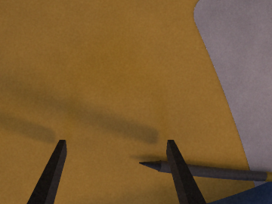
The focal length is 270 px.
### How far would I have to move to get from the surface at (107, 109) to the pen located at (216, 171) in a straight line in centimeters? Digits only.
9.5

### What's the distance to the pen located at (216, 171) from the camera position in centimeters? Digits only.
19.1

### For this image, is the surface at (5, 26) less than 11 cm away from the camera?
no

